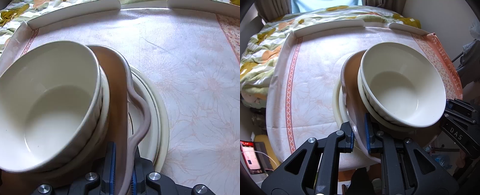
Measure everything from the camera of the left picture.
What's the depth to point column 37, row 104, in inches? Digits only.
5.5
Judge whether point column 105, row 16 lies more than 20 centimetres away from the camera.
yes
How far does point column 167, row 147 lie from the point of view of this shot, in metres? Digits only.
0.129
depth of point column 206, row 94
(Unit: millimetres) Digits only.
181
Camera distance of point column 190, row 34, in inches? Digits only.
9.4
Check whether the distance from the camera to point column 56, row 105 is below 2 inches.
no
